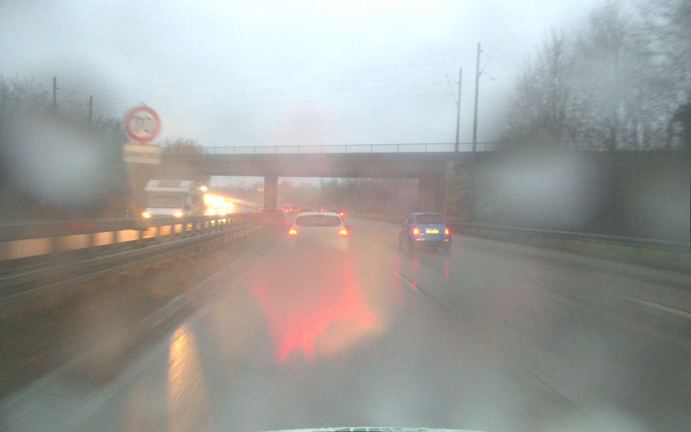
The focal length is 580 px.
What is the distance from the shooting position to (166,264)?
12.0 metres

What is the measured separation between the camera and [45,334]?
654 cm

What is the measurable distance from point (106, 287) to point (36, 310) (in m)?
2.24

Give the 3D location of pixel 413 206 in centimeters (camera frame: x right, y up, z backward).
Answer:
(228, 21, -2134)

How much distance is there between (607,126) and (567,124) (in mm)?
2915

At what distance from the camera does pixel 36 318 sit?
23.7ft

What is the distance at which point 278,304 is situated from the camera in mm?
14218

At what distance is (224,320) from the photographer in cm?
1217

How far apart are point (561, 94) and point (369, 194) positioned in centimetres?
2145

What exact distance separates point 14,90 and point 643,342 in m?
10.7

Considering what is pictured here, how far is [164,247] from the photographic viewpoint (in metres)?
12.1

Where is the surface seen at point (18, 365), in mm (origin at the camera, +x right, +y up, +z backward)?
(-3015, -1319, -5260)

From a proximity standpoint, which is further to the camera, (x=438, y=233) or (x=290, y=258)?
(x=438, y=233)

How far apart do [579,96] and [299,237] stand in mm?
21033

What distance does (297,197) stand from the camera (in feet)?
47.3

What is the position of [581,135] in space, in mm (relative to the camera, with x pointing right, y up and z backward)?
(11067, 3520, -27929)

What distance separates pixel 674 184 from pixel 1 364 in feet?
85.3

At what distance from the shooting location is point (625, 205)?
2739cm

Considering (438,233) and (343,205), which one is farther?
(438,233)

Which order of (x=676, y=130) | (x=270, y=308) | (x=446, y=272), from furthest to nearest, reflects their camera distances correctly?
(x=676, y=130) > (x=446, y=272) > (x=270, y=308)

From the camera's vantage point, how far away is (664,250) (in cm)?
2263

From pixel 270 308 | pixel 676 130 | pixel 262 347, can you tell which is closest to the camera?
pixel 262 347

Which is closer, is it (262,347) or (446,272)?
(262,347)
